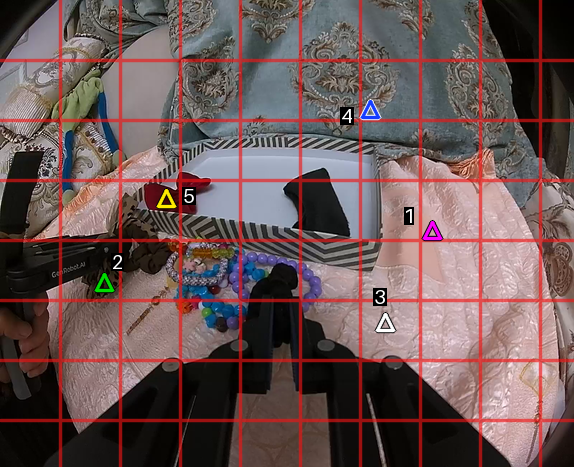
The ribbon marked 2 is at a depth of 0.171 m.
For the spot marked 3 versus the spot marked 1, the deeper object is the spot marked 1.
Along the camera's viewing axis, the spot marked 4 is 0.326 m out.
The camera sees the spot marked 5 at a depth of 0.263 m.
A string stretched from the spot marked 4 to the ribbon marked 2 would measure 0.479 m.
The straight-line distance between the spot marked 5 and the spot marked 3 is 0.284 m.
